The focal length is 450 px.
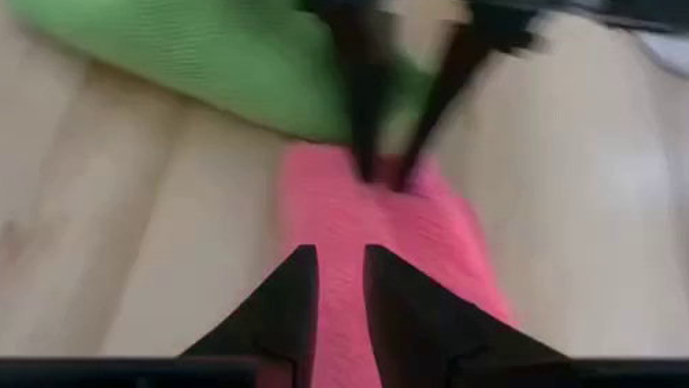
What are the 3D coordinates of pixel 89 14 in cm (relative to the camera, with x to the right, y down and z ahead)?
(-10.0, -7.1, 16.7)

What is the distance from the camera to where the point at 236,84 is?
0.18 metres

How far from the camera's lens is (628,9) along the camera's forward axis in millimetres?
135

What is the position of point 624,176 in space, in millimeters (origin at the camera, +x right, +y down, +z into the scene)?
(143, -9, 246)

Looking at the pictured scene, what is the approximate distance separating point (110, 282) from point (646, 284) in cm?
23.4

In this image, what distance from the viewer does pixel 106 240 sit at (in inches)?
6.43

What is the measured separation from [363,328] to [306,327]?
10.5 cm

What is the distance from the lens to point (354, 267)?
17.7cm

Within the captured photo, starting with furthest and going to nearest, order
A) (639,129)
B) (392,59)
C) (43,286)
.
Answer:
1. (639,129)
2. (392,59)
3. (43,286)

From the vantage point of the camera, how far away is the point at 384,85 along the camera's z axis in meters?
0.17

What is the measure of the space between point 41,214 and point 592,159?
0.26m

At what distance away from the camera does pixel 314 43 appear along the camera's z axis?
0.19 metres

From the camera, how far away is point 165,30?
0.536 feet

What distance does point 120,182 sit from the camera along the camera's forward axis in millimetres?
173

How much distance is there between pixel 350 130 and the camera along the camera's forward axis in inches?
7.27

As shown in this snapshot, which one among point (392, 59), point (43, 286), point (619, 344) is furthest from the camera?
point (619, 344)

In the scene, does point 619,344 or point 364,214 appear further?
point 619,344

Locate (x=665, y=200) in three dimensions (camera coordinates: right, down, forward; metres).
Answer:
(0.164, 0.003, 0.248)

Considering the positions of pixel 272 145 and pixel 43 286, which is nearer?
pixel 43 286

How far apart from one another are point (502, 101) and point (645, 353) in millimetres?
132

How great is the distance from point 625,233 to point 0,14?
30.9 cm

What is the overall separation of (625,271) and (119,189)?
0.23 metres
